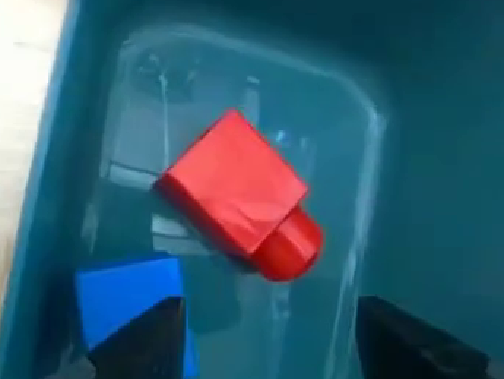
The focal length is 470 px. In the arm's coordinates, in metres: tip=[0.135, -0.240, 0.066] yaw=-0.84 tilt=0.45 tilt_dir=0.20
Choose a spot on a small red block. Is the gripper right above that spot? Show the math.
Small red block: pixel (241, 198)
Going straight down, the gripper lands at: (209, 286)
Error right in the image ≈ 0.005 m
Error up in the image ≈ 0.031 m
Image right, in the arm's axes = (cos(yaw), sin(yaw)) = (cos(-0.84), sin(-0.84)) = (0.667, -0.745)
Image up, in the arm's axes = (-sin(yaw), cos(yaw)) = (0.745, 0.667)
Move = error right × image right + error up × image up = 0.005 × (0.667, -0.745) + 0.031 × (0.745, 0.667) = (0.026, 0.017) m
Goal = tip + move = (0.135, -0.240) + (0.026, 0.017) = (0.161, -0.223) m
Length of the move = √(0.026² + 0.017²) = 0.031 m
Lined up (within 0.02 m)? 0.031 ≥ 0.02, so no
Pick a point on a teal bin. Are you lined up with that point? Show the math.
Teal bin: pixel (487, 186)
Going straight down, the gripper lands at: (209, 286)
Error right in the image ≈ 0.082 m
Error up in the image ≈ 0.035 m
Image right, in the arm's axes = (cos(yaw), sin(yaw)) = (cos(-0.84), sin(-0.84)) = (0.667, -0.745)
Image up, in the arm's axes = (-sin(yaw), cos(yaw)) = (0.745, 0.667)
Move = error right × image right + error up × image up = 0.082 × (0.667, -0.745) + 0.035 × (0.745, 0.667) = (0.081, -0.038) m
Goal = tip + move = (0.135, -0.240) + (0.081, -0.038) = (0.216, -0.278) m
Length of the move = √(0.081² + (-0.038)²) = 0.089 m
Lined up (within 0.02 m)? 0.089 ≥ 0.02, so no
